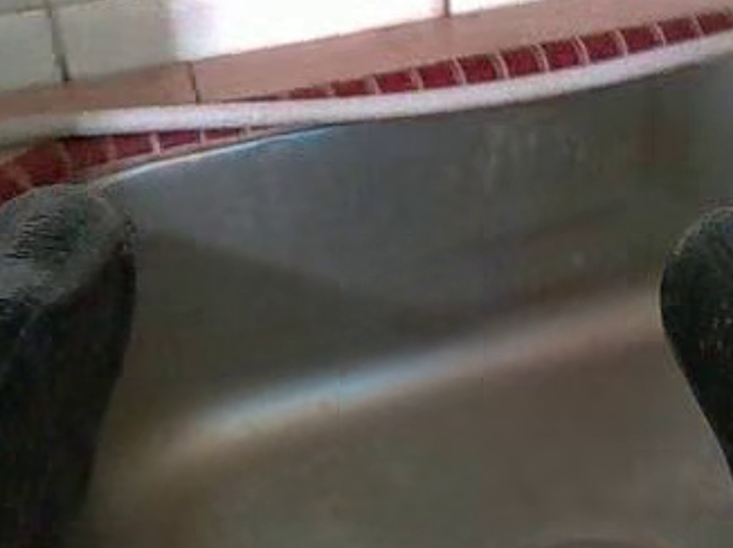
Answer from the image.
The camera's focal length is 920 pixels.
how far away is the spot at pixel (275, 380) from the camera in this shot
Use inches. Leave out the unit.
16.1
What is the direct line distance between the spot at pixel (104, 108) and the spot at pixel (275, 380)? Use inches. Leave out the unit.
5.5
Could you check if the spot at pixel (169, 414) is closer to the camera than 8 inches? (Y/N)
N.
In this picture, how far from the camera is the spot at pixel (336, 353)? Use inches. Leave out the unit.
16.3
